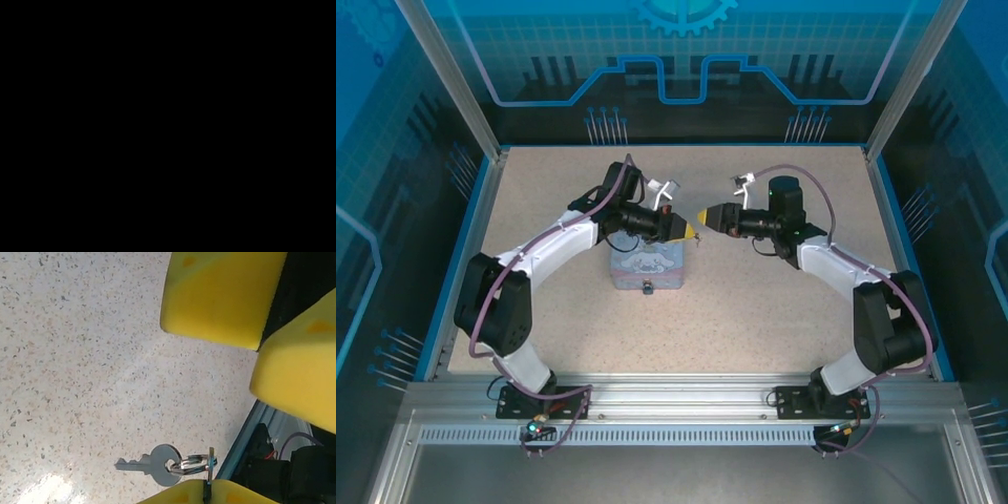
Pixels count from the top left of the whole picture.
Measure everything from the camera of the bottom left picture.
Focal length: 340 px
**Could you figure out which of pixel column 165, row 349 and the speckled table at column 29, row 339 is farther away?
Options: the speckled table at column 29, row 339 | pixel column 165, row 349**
pixel column 165, row 349

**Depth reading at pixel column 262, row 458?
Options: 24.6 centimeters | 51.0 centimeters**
51.0 centimeters

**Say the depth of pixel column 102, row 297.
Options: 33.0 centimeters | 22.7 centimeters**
33.0 centimeters

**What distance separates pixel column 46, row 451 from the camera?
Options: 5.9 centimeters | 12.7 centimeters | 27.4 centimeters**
27.4 centimeters

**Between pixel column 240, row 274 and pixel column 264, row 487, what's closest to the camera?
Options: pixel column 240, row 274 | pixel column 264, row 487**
pixel column 240, row 274

